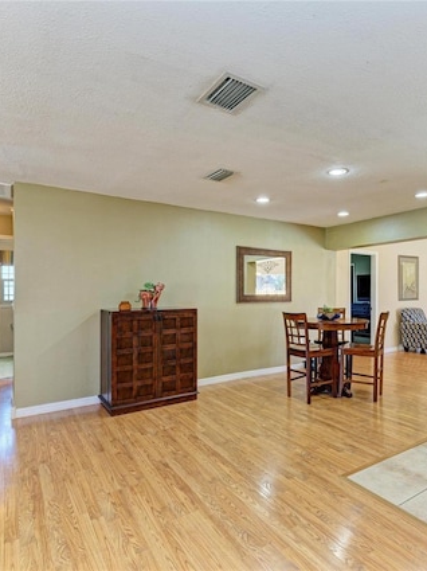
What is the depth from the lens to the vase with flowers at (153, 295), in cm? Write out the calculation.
Edge pixels: (152, 283), (152, 309)
Real size parallel to the image plane ~ 31.1 cm
Size in the image = 309 - 283 = 26 px
Focal length ~ 370 px
Depth = focal length * real size / size in the image = 370 * 31.1 / 26 = 442.6 cm
